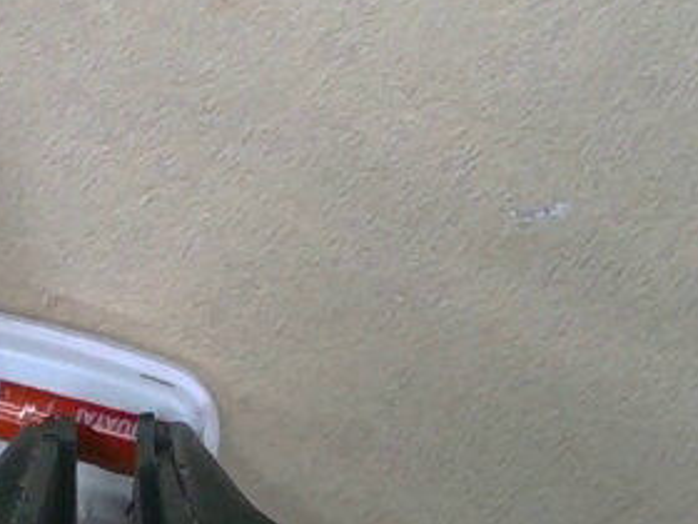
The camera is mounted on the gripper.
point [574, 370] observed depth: 0.164 metres
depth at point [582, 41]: 0.155 metres
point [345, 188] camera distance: 0.158 metres
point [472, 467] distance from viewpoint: 0.167 metres
